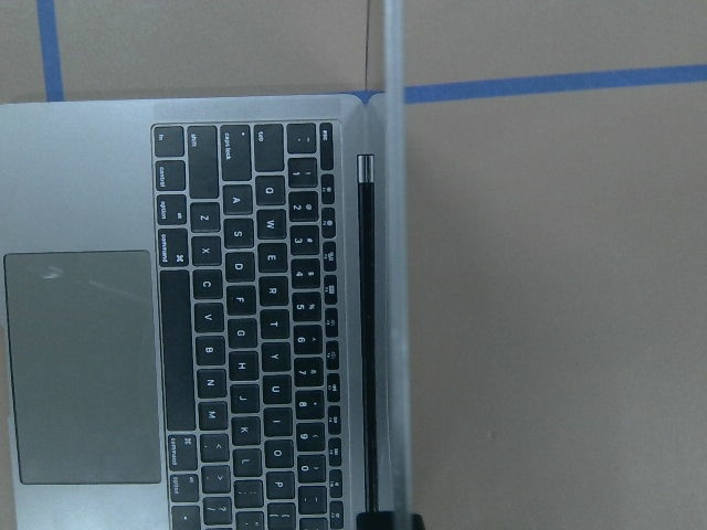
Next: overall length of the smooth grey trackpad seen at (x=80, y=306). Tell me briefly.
close to 0.135 metres
